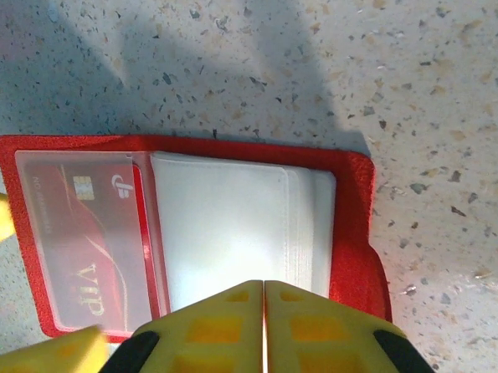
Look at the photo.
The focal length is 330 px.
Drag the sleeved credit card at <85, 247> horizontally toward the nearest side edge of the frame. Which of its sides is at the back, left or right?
right
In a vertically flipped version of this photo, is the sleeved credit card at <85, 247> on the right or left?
left
